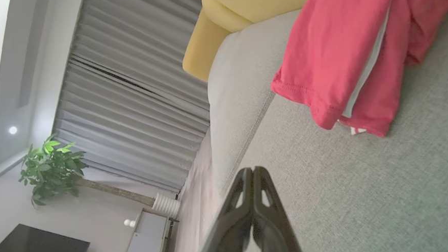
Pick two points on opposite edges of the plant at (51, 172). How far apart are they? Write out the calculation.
Real size ≈ 76.9 cm
Edges: (41, 205), (60, 144)
Size in pixels = √((60 − 41)² + (205 − 144)²) = 64 px
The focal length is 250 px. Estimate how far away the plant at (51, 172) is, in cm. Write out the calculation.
Distance = focal length × real size ÷ size in pixels = 250 × 76.9 ÷ 64 = 300.4 cm
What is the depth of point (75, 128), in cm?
360.8
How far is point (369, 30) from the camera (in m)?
0.157
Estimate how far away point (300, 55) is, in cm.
24.5
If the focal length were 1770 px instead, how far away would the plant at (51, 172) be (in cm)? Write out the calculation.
Distance = focal length × real size ÷ size in pixels = 1770 × 76.9 ÷ 64 = 2126.8 cm
